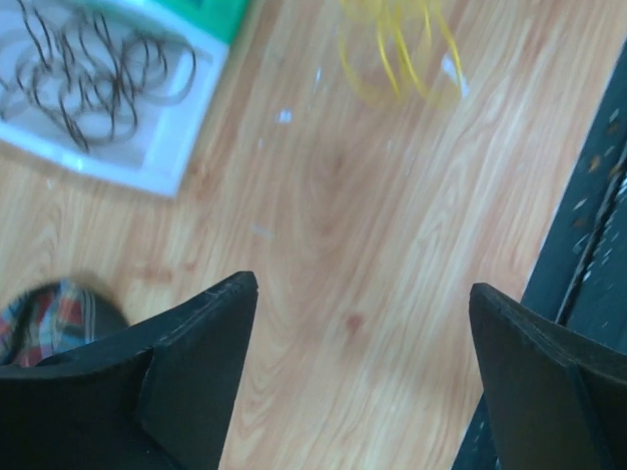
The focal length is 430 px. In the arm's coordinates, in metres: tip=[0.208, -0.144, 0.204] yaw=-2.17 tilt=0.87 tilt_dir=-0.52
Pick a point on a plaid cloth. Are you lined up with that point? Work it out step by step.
Plaid cloth: pixel (59, 317)
Going straight down, the gripper lands at: (387, 257)
Error right in the picture: about -0.250 m
Error up in the picture: about -0.052 m
Picture right, in the arm's axes = (cos(yaw), sin(yaw)) = (cos(-2.17), sin(-2.17)) = (-0.564, -0.826)
Picture up, in the arm's axes = (-sin(yaw), cos(yaw)) = (0.826, -0.564)
Move = error right * picture right + error up * picture up = -0.250 * (-0.564, -0.826) + (-0.052) * (0.826, -0.564) = (0.098, 0.236) m
Goal = tip + move = (0.208, -0.144) + (0.098, 0.236) = (0.306, 0.092) m
Distance to move = sqrt(0.098^2 + 0.236^2) = 0.256 m
Lined up (within 0.02 m)? 0.256 >= 0.02, so no
